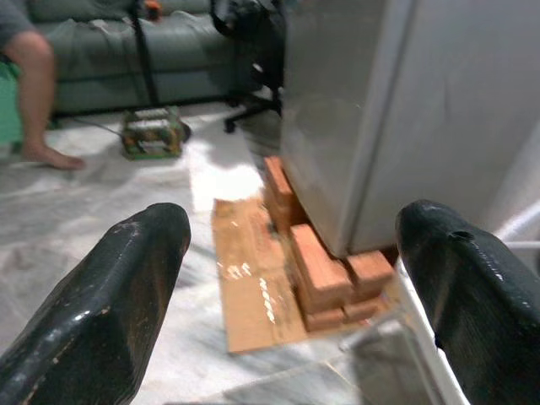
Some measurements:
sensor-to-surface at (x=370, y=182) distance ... 26 inches
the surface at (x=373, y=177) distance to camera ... 25 inches
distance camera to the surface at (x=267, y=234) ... 43 inches
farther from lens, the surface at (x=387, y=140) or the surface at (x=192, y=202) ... The surface at (x=192, y=202)
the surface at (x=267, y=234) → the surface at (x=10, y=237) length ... 32 inches
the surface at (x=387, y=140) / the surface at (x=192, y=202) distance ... 31 inches
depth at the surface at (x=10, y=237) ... 42 inches
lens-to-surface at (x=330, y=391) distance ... 30 inches
